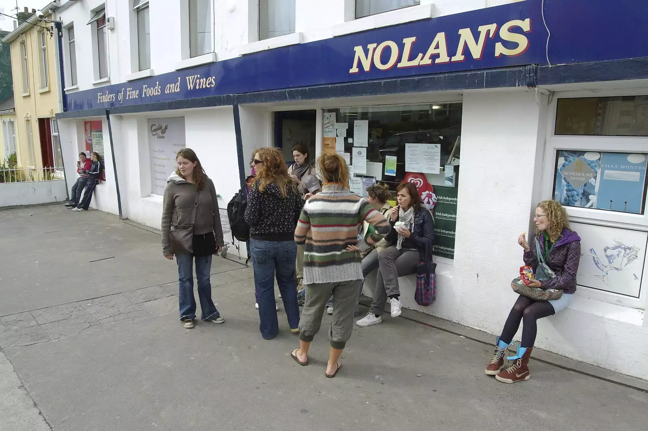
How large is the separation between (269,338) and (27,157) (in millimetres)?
18295

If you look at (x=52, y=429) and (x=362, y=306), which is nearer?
(x=52, y=429)

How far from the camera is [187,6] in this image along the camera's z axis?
802 cm

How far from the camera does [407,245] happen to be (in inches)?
188

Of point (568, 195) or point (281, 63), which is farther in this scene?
point (281, 63)

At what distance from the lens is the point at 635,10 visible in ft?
10.5

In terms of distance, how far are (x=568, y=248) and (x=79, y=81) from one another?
12628mm

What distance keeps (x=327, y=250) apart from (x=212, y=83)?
191 inches

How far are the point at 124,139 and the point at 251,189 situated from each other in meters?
7.75

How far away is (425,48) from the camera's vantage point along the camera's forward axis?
175 inches

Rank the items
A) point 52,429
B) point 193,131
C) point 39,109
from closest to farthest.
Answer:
point 52,429 → point 193,131 → point 39,109

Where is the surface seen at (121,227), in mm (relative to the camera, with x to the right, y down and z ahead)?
(-4273, 252, 9789)

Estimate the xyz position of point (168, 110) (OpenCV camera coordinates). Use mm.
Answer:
(-2757, -1865, 8227)

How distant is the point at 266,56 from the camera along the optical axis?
6.31m

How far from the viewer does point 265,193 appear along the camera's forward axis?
3941mm

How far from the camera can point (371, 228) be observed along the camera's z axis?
12.6 ft

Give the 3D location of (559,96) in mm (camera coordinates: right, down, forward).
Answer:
(1985, -1002, 3906)

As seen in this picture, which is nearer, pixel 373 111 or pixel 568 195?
pixel 568 195

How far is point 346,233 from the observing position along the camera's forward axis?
349cm

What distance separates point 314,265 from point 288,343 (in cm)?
112

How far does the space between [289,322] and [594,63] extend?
10.9 feet

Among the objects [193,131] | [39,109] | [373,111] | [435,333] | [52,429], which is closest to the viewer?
[52,429]

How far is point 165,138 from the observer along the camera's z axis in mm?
9336
